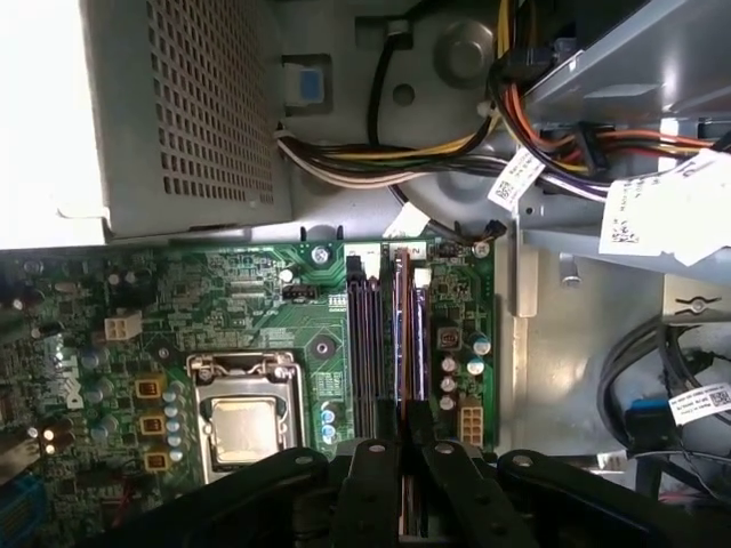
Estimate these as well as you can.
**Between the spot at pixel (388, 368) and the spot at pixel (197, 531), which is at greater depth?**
It's the spot at pixel (388, 368).

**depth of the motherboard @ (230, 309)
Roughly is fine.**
Depth: 21 centimetres.

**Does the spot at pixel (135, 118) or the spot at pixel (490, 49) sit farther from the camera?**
The spot at pixel (490, 49), by depth.

